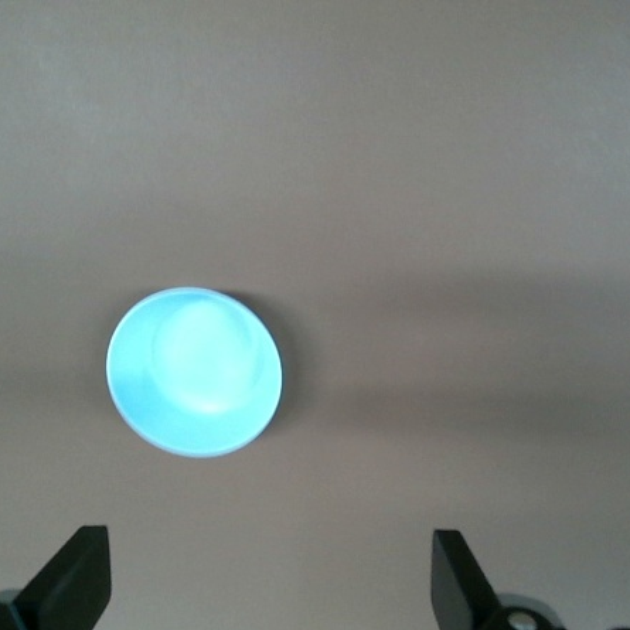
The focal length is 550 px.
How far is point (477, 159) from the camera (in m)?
0.366
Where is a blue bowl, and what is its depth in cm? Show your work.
Position in the image: (193, 360)
Opposite edges: (106, 372), (281, 372)
Span in the image = 281 - 106 = 175 px
True span: about 12.1 cm
Depth = focal length * true span / span in the image = 550 * 12.1 / 175 = 38.0 cm
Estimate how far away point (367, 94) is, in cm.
35.6
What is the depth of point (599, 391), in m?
0.409
